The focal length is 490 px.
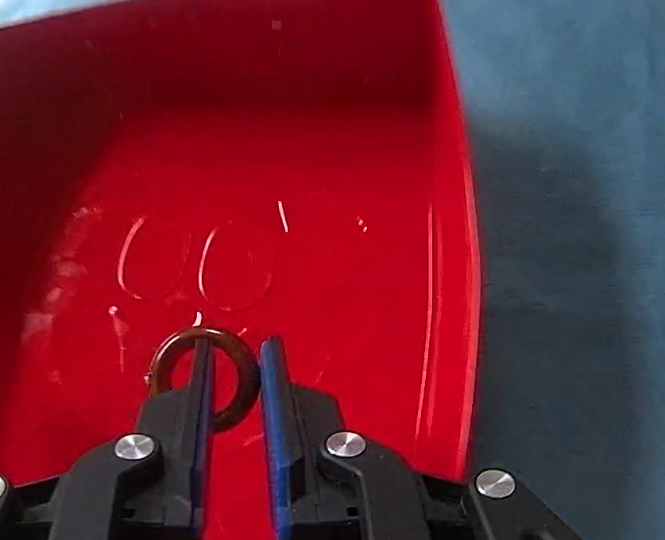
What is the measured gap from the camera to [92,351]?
0.606 ft

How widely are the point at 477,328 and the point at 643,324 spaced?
121mm

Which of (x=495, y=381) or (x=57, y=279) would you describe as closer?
(x=495, y=381)

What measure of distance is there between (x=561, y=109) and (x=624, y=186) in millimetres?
52

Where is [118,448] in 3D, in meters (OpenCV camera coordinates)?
(-0.036, 0.032, 0.076)

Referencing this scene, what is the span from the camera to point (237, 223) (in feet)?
0.69

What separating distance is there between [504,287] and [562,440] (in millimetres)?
66

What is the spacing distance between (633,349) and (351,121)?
0.17 m

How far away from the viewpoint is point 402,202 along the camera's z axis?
20.9 cm

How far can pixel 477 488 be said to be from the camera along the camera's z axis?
76 millimetres

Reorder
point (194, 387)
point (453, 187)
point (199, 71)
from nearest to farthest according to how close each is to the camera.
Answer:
point (194, 387)
point (453, 187)
point (199, 71)

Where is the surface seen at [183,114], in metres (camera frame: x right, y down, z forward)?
(-0.077, -0.082, 0.239)

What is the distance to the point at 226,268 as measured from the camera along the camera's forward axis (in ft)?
0.66

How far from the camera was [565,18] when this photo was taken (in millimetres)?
261

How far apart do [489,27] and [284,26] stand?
135mm

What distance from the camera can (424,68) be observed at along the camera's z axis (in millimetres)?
206

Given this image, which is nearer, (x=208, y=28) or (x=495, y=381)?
(x=495, y=381)

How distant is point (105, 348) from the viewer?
0.18 meters

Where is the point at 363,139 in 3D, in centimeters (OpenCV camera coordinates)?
(1.6, -6.1, 22.6)

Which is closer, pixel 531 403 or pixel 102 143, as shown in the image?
pixel 531 403

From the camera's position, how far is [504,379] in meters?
0.17

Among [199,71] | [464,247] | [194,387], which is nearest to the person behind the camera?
[194,387]

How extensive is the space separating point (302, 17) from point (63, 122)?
0.507 feet
